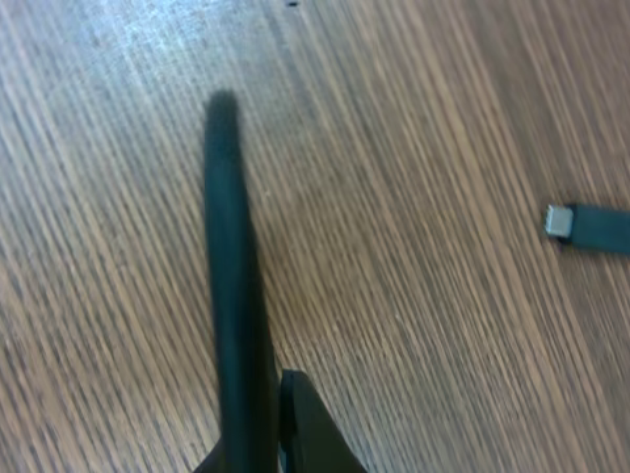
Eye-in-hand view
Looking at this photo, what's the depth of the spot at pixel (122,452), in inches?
4.2 inches.
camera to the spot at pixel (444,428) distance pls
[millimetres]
123 millimetres.
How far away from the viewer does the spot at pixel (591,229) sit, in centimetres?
12.6 centimetres.
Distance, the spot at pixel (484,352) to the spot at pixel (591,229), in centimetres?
4.6 centimetres.
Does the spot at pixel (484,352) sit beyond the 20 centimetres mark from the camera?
No.
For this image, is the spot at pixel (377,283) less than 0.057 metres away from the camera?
No.
